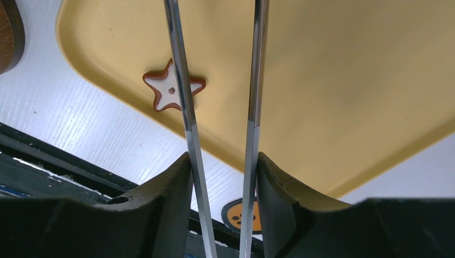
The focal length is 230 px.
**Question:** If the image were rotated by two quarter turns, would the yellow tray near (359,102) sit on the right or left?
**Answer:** left

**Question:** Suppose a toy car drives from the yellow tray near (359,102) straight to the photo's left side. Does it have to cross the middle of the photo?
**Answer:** yes

